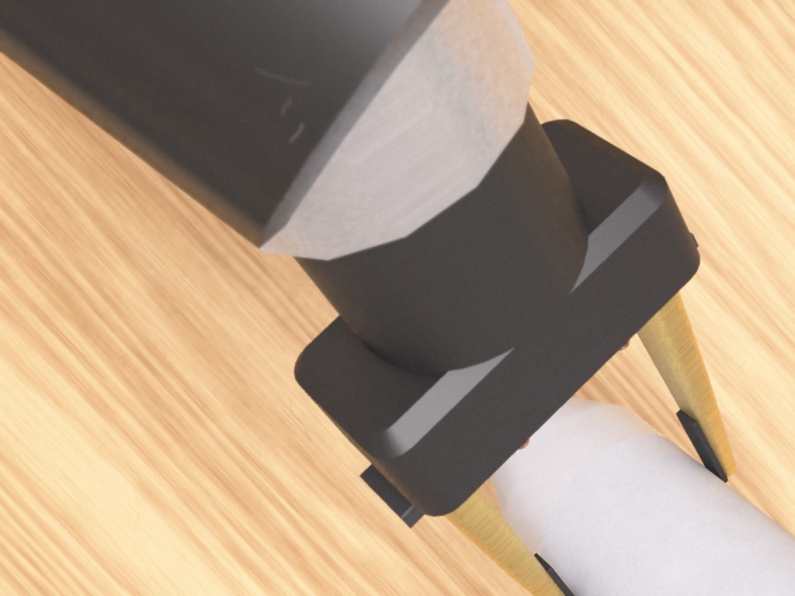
Q1. When you look at this photo, can you tell me which of the two, pixel [177, 50] or the bottle at [637, 512], is positioned farther away from the camera that took it?
a: pixel [177, 50] b: the bottle at [637, 512]
A1. b: the bottle at [637, 512]

Q2. Give me the direct distance from the bottle at [637, 512] to pixel [24, 295].
a: 50 cm b: 30 cm
A2. b: 30 cm

Q3. How far would I have to move to get from pixel [440, 461] to pixel [177, 50] in a straight line?
a: 14 cm b: 10 cm
A3. a: 14 cm

